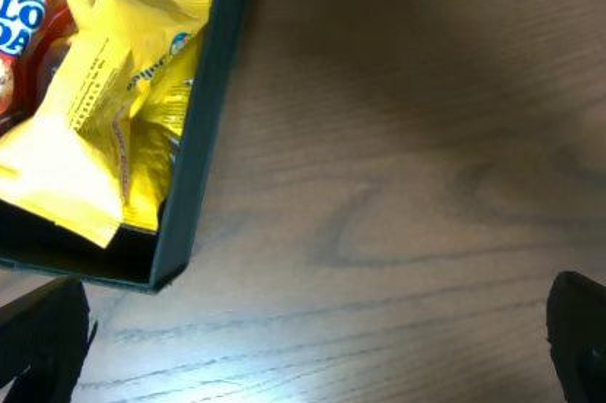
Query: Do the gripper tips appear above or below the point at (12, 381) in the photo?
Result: Above.
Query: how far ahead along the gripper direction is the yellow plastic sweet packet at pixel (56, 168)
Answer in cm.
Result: 9.8 centimetres.
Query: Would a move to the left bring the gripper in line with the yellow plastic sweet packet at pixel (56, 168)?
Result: Yes.
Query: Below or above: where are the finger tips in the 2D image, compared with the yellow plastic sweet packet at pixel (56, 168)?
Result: Below.
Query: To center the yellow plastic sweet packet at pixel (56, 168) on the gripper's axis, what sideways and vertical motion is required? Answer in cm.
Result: 10.4 centimetres to the left, 2.0 centimetres down.
